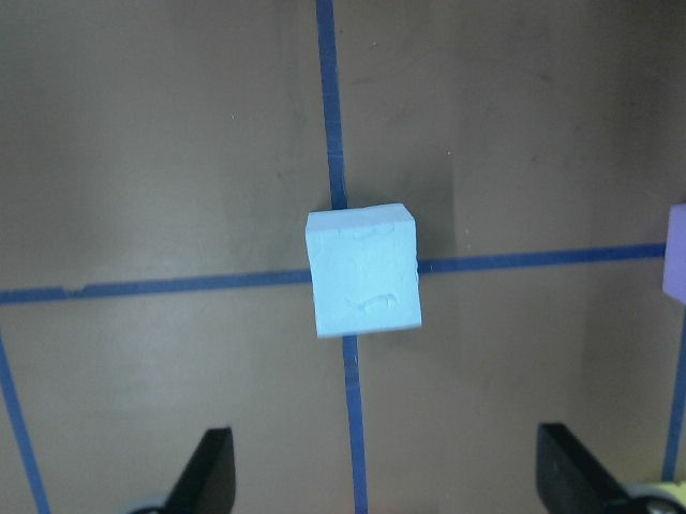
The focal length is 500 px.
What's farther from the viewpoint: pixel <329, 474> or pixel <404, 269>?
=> Pixel <329, 474>
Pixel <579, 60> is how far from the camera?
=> Around 29.7 cm
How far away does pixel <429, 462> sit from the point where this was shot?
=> Around 37.4 cm
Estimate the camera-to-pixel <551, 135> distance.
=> Around 30.9 cm
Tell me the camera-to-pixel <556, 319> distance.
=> Around 34.3 cm
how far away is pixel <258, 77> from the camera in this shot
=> Around 29.8 cm
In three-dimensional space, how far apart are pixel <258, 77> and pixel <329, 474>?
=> Around 28.6 cm
